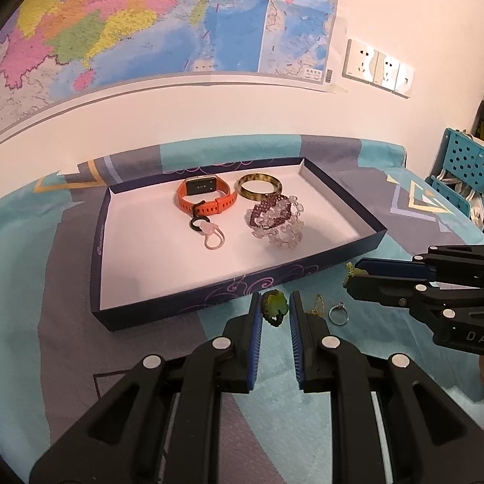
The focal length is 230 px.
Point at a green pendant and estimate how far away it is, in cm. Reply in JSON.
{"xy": [273, 305], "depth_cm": 12.0}
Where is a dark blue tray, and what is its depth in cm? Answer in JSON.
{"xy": [236, 289], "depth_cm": 17.5}
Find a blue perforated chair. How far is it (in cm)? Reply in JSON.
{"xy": [459, 167], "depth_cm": 61.6}
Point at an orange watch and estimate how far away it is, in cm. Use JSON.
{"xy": [206, 194], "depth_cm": 28.5}
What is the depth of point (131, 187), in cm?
24.7
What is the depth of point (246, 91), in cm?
31.3
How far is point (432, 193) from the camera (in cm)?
41.6
